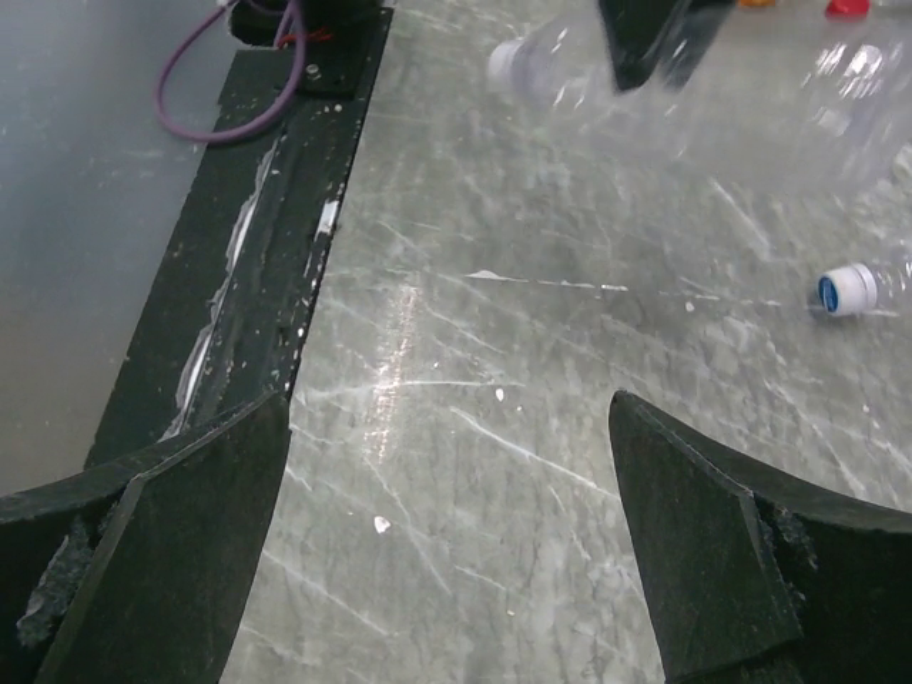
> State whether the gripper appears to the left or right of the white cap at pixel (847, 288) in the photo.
left
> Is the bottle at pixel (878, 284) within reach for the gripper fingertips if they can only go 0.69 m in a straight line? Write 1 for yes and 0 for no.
1
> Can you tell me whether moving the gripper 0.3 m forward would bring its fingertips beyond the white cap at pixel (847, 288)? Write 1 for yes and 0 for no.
1
